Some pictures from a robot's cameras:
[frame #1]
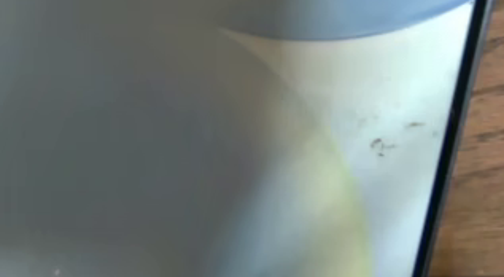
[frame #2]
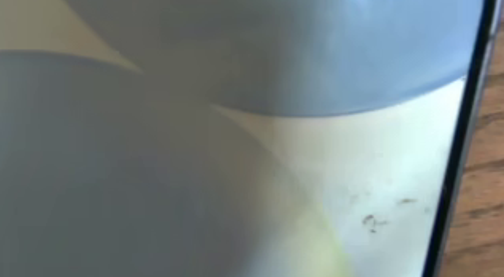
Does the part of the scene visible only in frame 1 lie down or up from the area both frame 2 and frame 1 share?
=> Down.
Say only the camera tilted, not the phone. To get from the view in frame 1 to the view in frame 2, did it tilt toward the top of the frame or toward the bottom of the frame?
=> Toward the top of the frame.
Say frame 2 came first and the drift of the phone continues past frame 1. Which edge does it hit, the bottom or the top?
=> The top.
